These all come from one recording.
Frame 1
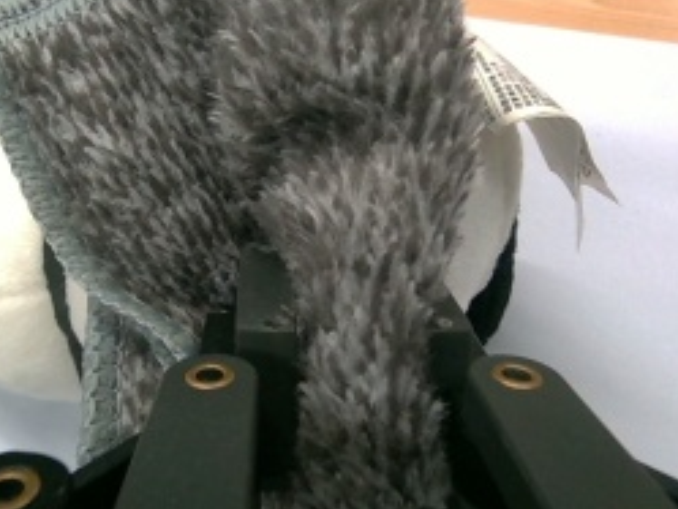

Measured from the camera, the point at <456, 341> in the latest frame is 8.1 cm away.
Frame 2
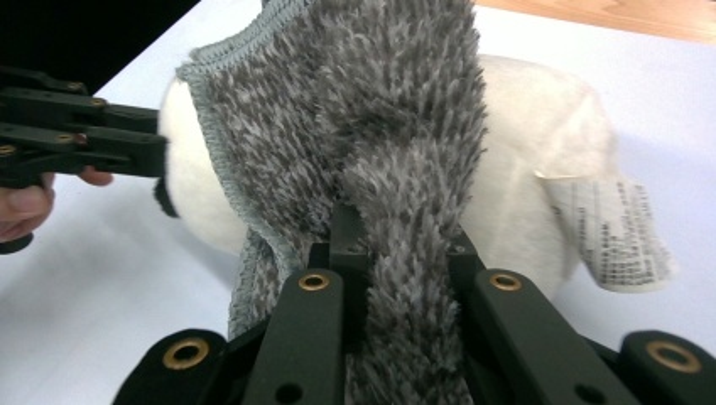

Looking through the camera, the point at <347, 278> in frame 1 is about 8.0 cm away.
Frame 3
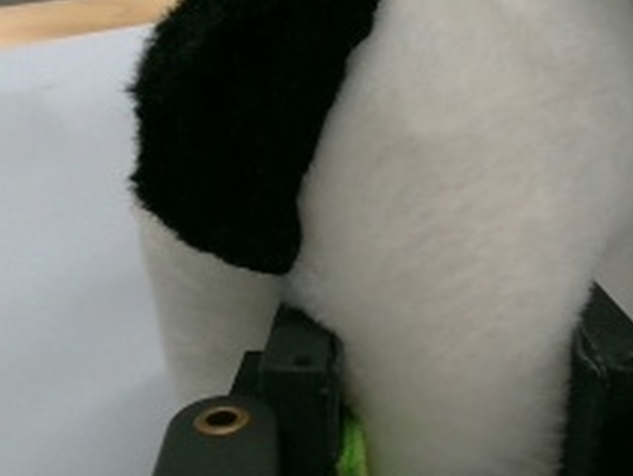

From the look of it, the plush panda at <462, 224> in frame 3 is 10.0 cm from the camera.
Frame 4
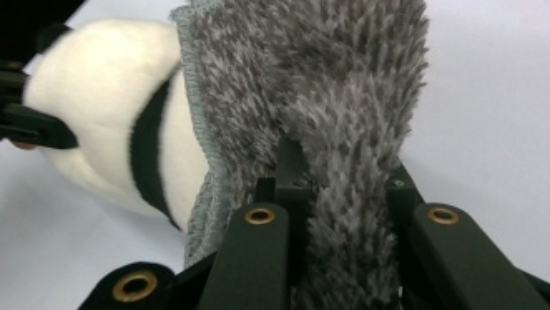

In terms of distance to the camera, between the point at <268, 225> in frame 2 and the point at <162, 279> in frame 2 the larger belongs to the point at <162, 279> in frame 2.
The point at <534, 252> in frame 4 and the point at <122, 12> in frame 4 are 49.4 cm apart.
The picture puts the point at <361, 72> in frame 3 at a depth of 10.2 cm.
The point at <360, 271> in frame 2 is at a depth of 8.0 cm.
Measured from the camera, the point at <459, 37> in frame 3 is 10.2 cm away.
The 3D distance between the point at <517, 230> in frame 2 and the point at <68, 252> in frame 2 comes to 37.3 cm.
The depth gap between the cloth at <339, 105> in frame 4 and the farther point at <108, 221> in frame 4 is 25.5 cm.
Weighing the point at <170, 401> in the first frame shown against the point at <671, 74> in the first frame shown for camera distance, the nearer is the point at <170, 401> in the first frame shown.
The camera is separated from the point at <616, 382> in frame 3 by 7.0 cm.
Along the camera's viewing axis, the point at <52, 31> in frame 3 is 36.4 cm out.
